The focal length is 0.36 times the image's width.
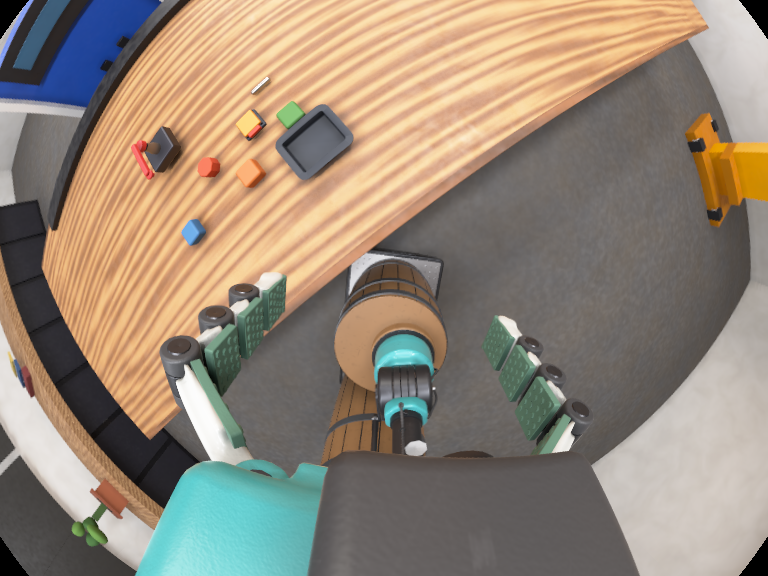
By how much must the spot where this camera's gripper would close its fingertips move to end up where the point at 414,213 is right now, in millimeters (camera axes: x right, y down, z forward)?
(73, -200, 519)

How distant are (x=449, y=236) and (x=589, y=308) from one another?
45.65 inches

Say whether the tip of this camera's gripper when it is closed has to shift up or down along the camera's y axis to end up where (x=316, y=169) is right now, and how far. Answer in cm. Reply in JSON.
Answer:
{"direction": "up", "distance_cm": 30.0}

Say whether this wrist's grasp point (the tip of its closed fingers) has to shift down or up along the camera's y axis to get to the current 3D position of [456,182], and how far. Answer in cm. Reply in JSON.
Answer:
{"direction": "up", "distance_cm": 27.8}

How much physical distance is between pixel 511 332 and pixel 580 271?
1822 millimetres

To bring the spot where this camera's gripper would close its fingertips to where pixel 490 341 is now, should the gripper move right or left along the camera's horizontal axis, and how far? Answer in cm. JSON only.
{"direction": "right", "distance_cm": 5.6}

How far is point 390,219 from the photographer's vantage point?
0.675 m

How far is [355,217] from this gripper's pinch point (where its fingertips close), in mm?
566

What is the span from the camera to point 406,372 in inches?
24.68

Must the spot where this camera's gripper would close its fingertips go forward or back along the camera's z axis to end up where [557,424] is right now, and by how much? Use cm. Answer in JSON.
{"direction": "back", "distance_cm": 7.6}

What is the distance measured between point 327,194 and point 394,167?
18.1cm

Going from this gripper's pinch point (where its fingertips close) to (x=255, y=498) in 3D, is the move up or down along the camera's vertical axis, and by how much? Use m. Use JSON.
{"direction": "down", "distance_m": 0.017}

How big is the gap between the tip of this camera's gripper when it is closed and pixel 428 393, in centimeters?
50.5

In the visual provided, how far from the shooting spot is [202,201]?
2.199 ft

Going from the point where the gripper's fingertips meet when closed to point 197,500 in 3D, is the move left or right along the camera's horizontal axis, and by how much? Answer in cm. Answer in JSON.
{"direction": "left", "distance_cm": 3.1}

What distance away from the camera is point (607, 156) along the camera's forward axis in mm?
1246

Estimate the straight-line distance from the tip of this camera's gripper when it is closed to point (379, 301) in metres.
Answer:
0.654

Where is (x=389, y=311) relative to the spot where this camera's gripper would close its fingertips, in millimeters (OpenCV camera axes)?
(13, 55, 661)

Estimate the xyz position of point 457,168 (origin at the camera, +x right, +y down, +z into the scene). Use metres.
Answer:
(0.184, -0.299, 0.630)

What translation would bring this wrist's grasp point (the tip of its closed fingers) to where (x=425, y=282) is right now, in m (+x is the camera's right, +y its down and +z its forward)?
(0.164, -0.036, 0.957)
